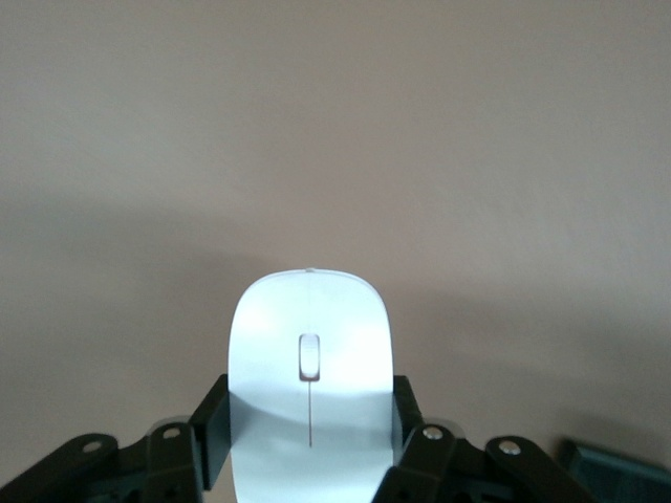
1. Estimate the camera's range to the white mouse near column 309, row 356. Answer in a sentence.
The range from the camera to the white mouse near column 309, row 356 is 138mm.
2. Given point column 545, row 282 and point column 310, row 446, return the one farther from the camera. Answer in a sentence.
Of point column 545, row 282 and point column 310, row 446, the one with the larger depth is point column 545, row 282.
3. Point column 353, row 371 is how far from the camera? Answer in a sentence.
The estimated depth of point column 353, row 371 from the camera is 139mm.
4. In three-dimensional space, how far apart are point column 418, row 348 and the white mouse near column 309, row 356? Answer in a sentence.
Point column 418, row 348 and the white mouse near column 309, row 356 sit about 140mm from each other.
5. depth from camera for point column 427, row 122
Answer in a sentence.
Point column 427, row 122 lies at roughly 251mm from the camera.
